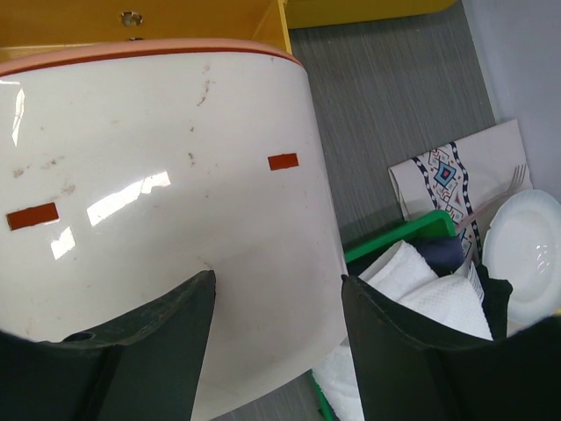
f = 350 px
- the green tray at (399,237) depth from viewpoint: 14.9 inches.
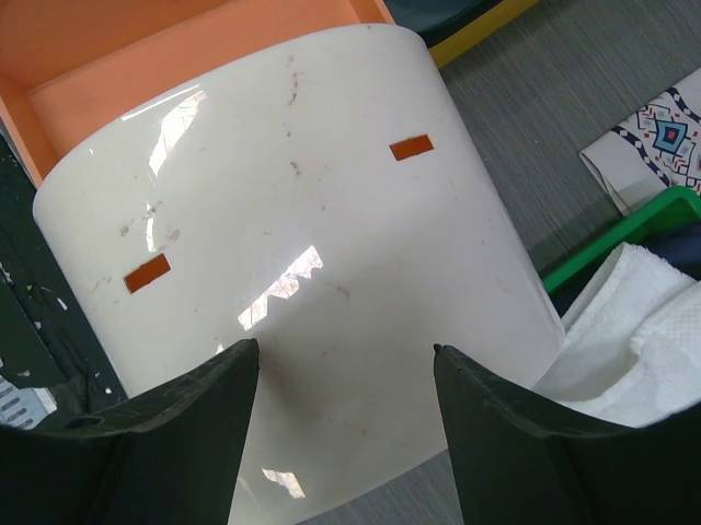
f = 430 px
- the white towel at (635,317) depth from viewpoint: 11.5 inches.
